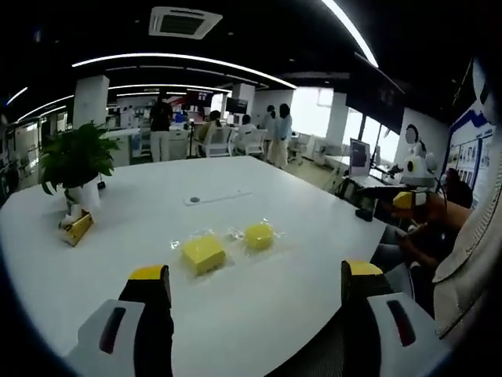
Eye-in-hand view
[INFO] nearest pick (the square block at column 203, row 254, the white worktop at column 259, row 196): square block
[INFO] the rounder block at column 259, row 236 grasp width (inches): 3.2
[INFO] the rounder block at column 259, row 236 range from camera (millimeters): 442
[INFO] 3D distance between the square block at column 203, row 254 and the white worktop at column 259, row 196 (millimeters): 436
